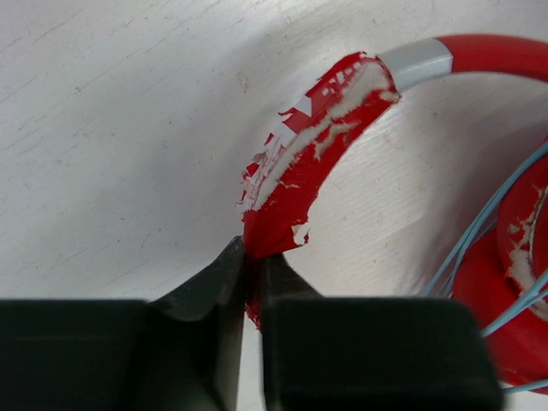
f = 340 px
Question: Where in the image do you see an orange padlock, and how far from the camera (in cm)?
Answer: The camera can't see the orange padlock from here.

Question: Who's closer to the camera, point <104, 83> or point <162, 220>? Tell me briefly.
Answer: point <104, 83>

Question: Find the headband and give the pixel.
Answer: <343, 103>

